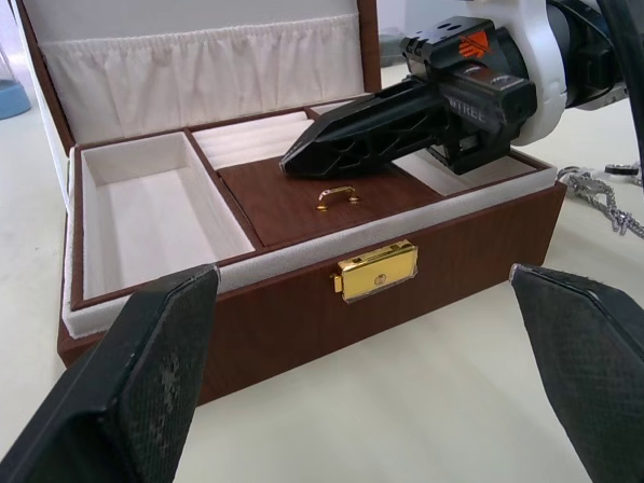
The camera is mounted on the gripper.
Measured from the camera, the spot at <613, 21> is 13.5cm away.
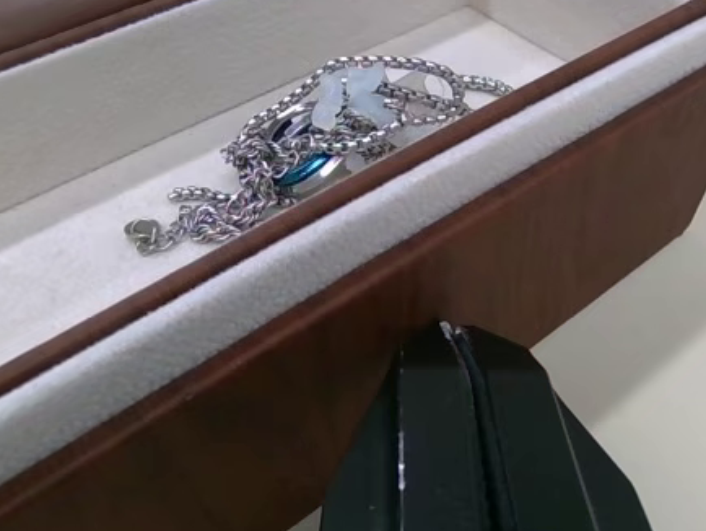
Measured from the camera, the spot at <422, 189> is 8.3cm away.
